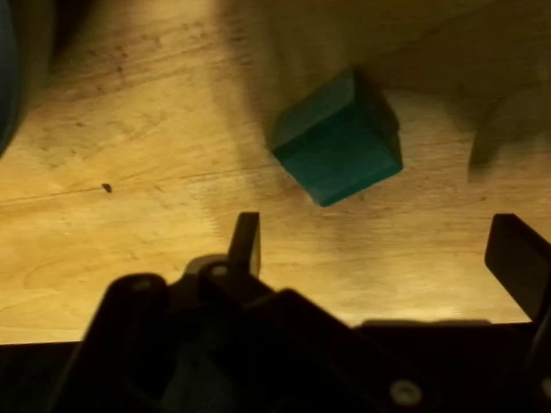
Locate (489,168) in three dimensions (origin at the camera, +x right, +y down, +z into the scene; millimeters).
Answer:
(98, -18, 188)

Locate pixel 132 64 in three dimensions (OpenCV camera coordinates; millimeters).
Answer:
(-60, -60, 181)

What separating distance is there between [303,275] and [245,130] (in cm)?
10.4

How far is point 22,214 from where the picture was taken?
0.836 feet

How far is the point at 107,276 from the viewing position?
0.938 feet

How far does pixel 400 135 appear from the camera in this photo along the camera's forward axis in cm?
18.4

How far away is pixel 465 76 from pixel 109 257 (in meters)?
0.226

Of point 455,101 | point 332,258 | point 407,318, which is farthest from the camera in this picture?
point 407,318

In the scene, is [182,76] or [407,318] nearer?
[182,76]

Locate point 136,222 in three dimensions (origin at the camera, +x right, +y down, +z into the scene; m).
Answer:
(-0.079, 0.009, 0.246)

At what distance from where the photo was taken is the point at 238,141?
199mm

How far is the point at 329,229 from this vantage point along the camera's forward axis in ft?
0.749

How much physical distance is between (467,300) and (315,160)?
15.5 centimetres

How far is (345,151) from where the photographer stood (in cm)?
15.7

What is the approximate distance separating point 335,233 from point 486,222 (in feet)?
0.255

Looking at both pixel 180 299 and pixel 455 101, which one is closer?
pixel 180 299

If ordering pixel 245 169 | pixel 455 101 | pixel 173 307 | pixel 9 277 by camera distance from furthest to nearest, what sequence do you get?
pixel 9 277
pixel 245 169
pixel 455 101
pixel 173 307

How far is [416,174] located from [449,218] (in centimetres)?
3.4

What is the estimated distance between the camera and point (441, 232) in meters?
0.218

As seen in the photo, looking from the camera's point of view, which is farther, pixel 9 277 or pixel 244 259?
pixel 9 277

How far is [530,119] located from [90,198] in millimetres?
221

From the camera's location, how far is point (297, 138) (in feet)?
0.523

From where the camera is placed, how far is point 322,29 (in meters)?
0.160
